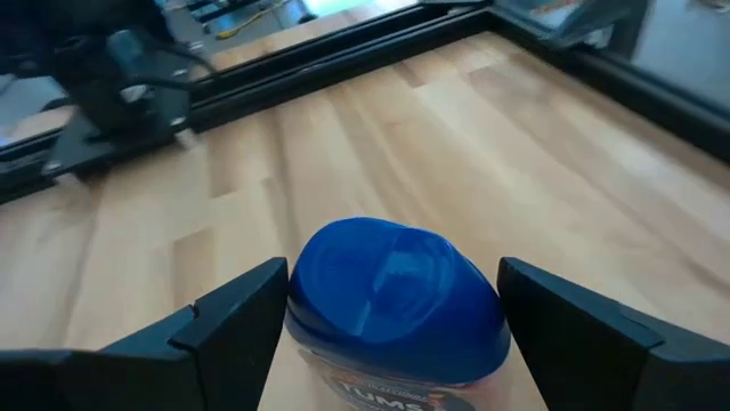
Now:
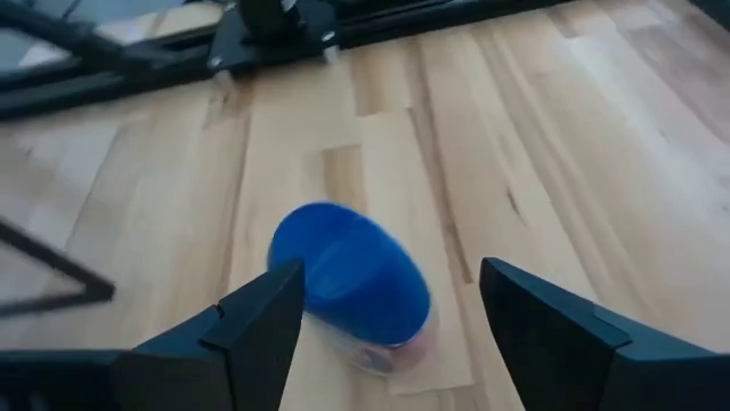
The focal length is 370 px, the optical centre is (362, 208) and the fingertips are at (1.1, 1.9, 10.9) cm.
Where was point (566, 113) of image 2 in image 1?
[419, 157]
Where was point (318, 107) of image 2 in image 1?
[172, 196]
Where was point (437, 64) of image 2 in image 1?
[295, 131]
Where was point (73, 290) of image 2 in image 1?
out of view
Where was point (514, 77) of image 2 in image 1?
[369, 131]
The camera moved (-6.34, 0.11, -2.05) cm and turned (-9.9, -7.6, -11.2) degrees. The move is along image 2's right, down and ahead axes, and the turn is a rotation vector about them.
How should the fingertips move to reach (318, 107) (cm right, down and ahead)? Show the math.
In image 1: (172, 196)
Lens distortion: small
Corrected for the turn = (172, 196) rotated by (9.9, 7.6, 11.2) degrees = (238, 102)
Parallax in x = 238 − 318 = -80 px
Pixels from centre = 238 − 362 = -124 px
Depth = (focal length × move right − pixels from centre × move ahead) / parallax = (370 × (-6.34) − (-124) × (-2.05)) / (-80) = (-2345.8 − 254.2) / (-80) = -2600 / (-80) = 32.5 cm
Right of the camera = (x − centre x) × depth / focal length = (318 − 362) × 32.5 / 370 = -3.9 cm
Down from the camera = (y − centre y) × depth / focal length = (107 − 208) × 32.5 / 370 = -8.9 cm
From the fingertips = (right, down, depth) − fingertips = (-3.9, -8.9, 32.5) − (1.1, 1.9, 10.9) = (-5.0, -10.8, 21.6) cm
Between the fingers? no
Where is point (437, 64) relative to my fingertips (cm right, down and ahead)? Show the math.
In image 1: (295, 131)
Lens distortion: small
Corrected for the turn = (295, 131) rotated by (9.9, 7.6, 11.2) degrees = (366, 55)
Parallax in x = 366 − 437 = -71 px
Pixels from centre = 366 − 362 = 4 px
Depth = (focal length × move right − pixels from centre × move ahead) / parallax = (370 × (-6.34) − 4 × (-2.05)) / (-71) = (-2345.8 − (-8.2)) / (-71) = -2337.6 / (-71) = 32.9 cm
Right of the camera = (x − centre x) × depth / focal length = (437 − 362) × 32.9 / 370 = 6.7 cm
Down from the camera = (y − centre y) × depth / focal length = (64 − 208) × 32.9 / 370 = -12.8 cm
From the fingertips = (right, down, depth) − fingertips = (6.7, -12.8, 32.9) − (1.1, 1.9, 10.9) = (5.6, -14.7, 22.0) cm
Between the fingers? no
